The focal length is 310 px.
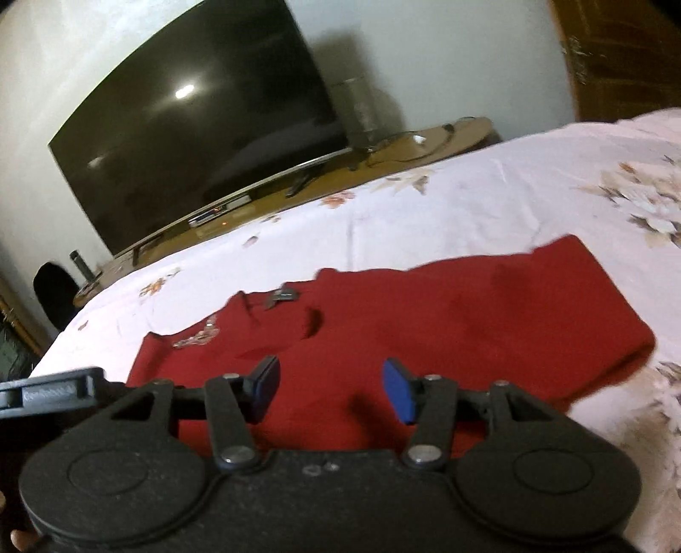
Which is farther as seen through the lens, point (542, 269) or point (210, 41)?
point (210, 41)

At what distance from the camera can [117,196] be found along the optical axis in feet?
3.52

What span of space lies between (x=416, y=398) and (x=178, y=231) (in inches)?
51.01

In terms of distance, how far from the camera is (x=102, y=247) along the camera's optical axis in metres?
1.57

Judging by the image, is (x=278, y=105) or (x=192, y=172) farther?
(x=192, y=172)

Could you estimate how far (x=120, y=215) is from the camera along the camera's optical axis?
1.13m

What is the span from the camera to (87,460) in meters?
0.04

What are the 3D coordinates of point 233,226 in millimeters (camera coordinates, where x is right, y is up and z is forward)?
(-323, 207, 997)

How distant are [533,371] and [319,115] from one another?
0.93 metres

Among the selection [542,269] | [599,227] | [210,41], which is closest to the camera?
[542,269]

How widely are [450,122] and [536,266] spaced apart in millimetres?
1060

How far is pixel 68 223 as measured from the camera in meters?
1.47

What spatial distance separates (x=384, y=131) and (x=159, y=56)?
33.35 inches

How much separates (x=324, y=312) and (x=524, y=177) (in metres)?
0.34

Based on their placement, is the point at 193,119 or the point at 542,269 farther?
the point at 193,119

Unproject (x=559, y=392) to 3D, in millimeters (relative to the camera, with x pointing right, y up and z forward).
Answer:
(132, -60, 142)

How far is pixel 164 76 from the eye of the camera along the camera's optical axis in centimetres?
77.4

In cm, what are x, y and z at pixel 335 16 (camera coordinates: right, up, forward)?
(1.3, 98.4, 82.9)

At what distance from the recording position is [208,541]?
3.3cm

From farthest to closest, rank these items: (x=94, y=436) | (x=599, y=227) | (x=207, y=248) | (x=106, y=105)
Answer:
(x=106, y=105) → (x=207, y=248) → (x=599, y=227) → (x=94, y=436)

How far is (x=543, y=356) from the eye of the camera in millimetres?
161

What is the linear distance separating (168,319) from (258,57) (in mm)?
803

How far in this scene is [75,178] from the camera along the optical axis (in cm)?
101.6
